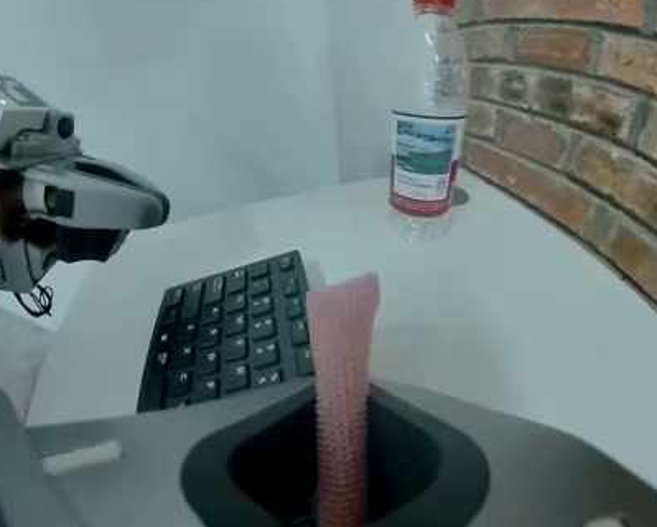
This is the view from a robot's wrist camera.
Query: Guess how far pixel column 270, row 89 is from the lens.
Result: 38.2 centimeters
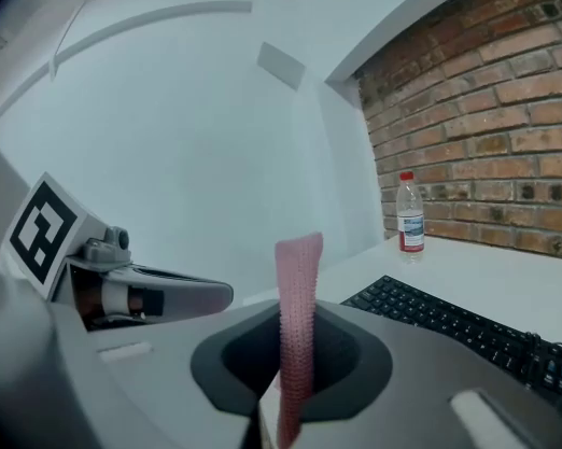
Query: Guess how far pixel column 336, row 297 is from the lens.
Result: 30.7 centimeters
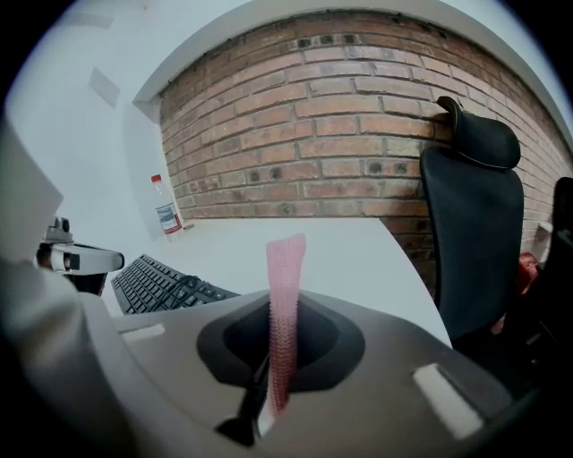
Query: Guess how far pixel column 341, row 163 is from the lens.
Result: 34.1 centimeters
